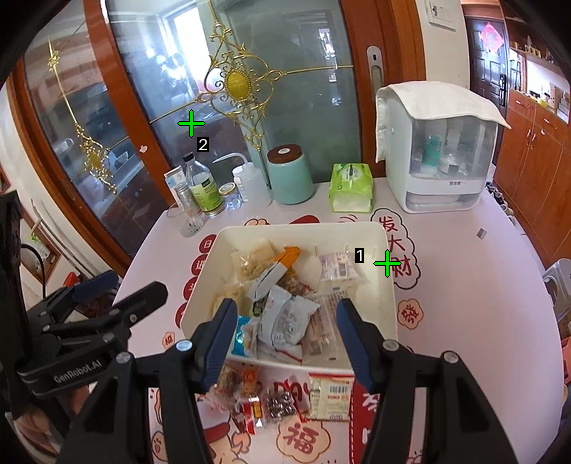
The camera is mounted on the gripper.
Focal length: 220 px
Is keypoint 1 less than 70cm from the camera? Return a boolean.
true
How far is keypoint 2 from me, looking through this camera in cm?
about 51.2cm
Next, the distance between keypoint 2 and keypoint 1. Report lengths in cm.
about 60.4cm
